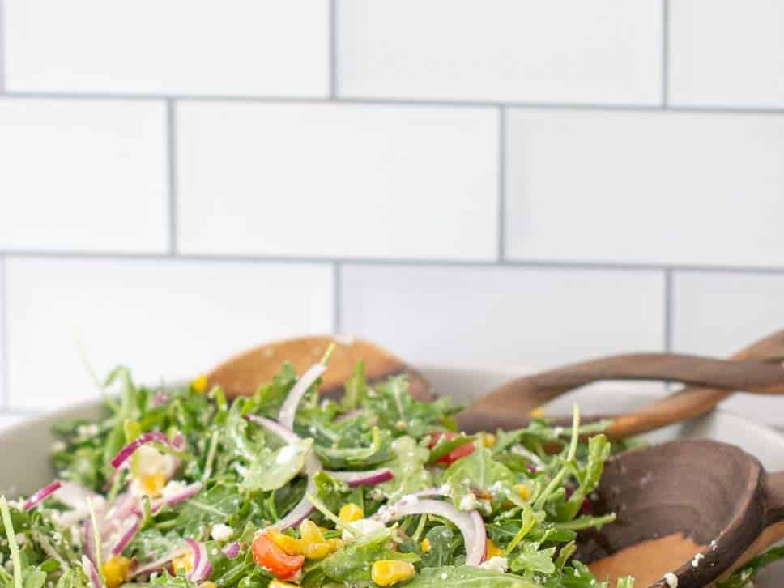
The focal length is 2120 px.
Between point (616, 154) and the sliced red onion at (445, 513), which is nearer the lens? Reply in plain English. Between the sliced red onion at (445, 513) and point (616, 154), the lens is nearest to the sliced red onion at (445, 513).
What distance is point (498, 180) from the camera at? Roughly is fine. Reply in plain English. Point (498, 180) sits 1037 millimeters from the camera.
Report the depth value at point (56, 195). Roughly is fine. Reply in plain English. The distance between the lens and point (56, 195) is 1054 millimeters.
distance camera point (766, 145)
Roughly is fine. Reply in plain English. The estimated depth of point (766, 145) from the camera is 1026 millimeters.
Report the point-to-point distance between point (498, 180) and the sliced red onion at (445, 513). Roughly is fine. Reply in plain English. Measured in 3D, the distance from point (498, 180) to the sliced red onion at (445, 513) is 271 millimeters.
Any idea how far point (616, 154) is from point (56, 195)? Roughly is fine. Reply in plain English. The direct distance between point (616, 154) and point (56, 195) works out to 277 millimeters.
